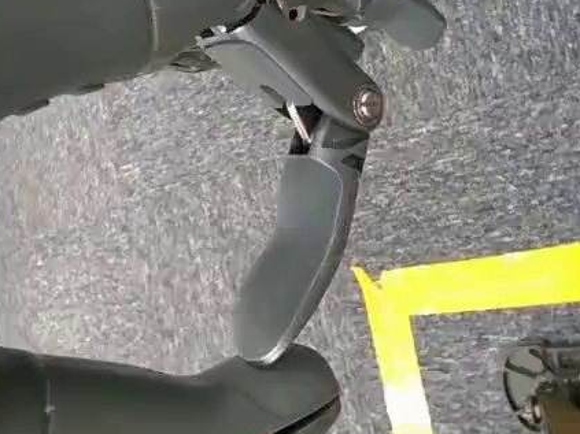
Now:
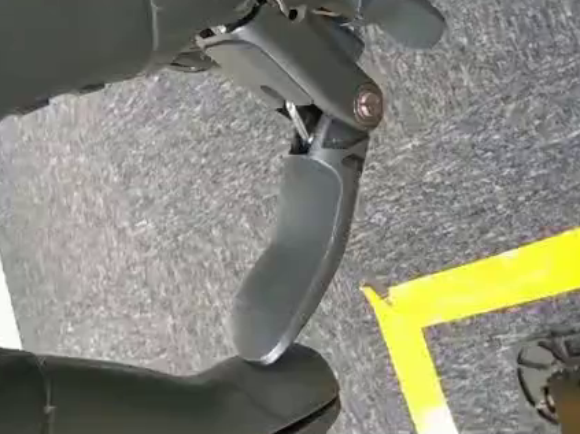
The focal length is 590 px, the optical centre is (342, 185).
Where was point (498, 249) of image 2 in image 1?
[501, 250]
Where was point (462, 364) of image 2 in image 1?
[446, 358]
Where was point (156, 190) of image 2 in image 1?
[147, 135]
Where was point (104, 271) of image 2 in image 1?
[82, 210]
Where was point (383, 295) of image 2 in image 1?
[374, 277]
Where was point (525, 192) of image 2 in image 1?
[540, 196]
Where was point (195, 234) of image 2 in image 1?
[183, 187]
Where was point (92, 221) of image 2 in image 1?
[74, 157]
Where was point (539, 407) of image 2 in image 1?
[522, 414]
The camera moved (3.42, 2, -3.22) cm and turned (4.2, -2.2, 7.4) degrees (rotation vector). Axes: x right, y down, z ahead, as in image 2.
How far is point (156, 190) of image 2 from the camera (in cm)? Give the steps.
In image 1: (147, 135)
Lens distortion: small
Without the rotation = (147, 135) rotated by (-4.2, 2.2, -7.4) degrees = (170, 202)
Parallax in x = 170 − 156 = 14 px
Pixels from centre = 170 − 342 = -172 px
Depth = (focal length × move right − pixels from centre × move ahead) / parallax = (590 × 3.42 − (-172) × (-3.22)) / 14 = (2017.8 − 553.84) / 14 = 1463.96 / 14 = 104.6 cm
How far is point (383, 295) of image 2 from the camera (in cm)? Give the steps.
In image 1: (374, 277)
Lens distortion: small
Without the rotation = (374, 277) rotated by (-4.2, 2.2, -7.4) degrees = (412, 316)
Parallax in x = 412 − 383 = 29 px
Pixels from centre = 412 − 342 = 70 px
Depth = (focal length × move right − pixels from centre × move ahead) / parallax = (590 × 3.42 − 70 × (-3.22)) / 29 = (2017.8 − (-225.4)) / 29 = 2243.2 / 29 = 77.4 cm
